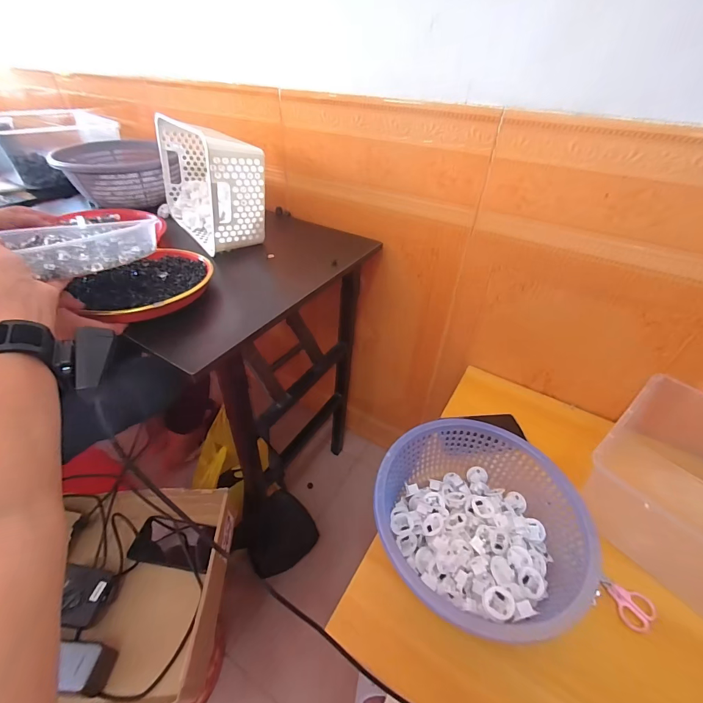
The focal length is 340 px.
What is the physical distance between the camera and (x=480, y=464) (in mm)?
577

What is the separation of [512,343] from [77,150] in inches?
45.28

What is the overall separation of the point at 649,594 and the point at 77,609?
32.54 inches

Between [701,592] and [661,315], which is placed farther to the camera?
[661,315]

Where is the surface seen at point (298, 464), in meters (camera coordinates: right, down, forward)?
(-0.174, 0.370, 1.126)

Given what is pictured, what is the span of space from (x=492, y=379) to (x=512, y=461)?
10.30 inches

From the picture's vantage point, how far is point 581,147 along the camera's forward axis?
505 mm

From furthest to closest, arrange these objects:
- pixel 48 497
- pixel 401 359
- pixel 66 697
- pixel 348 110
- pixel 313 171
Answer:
pixel 401 359
pixel 313 171
pixel 348 110
pixel 66 697
pixel 48 497

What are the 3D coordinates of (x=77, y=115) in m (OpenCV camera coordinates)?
(-0.867, -0.745, 1.082)

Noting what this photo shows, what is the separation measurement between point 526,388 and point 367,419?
0.57 metres

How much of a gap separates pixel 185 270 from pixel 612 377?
31.73 inches

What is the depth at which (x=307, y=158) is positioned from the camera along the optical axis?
0.76 metres

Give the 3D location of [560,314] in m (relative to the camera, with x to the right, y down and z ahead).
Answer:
(0.395, -0.070, 0.647)

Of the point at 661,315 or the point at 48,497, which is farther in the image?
the point at 661,315

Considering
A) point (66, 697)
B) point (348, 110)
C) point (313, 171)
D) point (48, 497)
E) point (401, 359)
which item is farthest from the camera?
point (401, 359)

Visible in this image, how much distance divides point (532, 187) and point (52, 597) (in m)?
0.72

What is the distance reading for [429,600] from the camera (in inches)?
14.88

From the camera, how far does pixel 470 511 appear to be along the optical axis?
0.50 meters

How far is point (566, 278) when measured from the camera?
607mm

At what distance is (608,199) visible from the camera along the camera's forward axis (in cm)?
51.8

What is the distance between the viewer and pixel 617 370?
25.27 inches

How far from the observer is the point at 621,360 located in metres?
0.63

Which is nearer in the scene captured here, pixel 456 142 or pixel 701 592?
pixel 701 592
